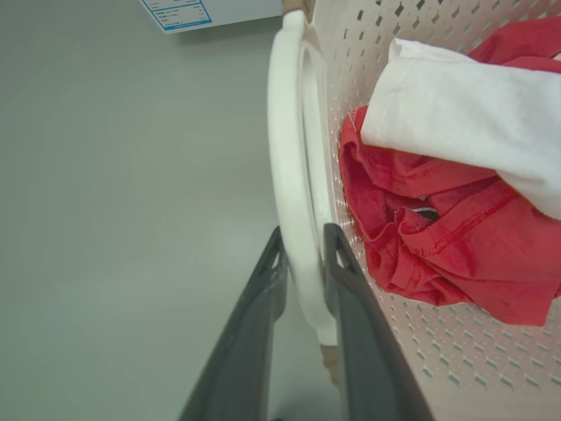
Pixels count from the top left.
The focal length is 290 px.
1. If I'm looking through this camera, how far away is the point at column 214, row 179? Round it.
13 inches
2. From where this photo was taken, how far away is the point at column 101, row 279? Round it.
14 inches
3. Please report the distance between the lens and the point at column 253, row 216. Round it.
13 inches
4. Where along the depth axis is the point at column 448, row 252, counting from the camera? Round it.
7 inches
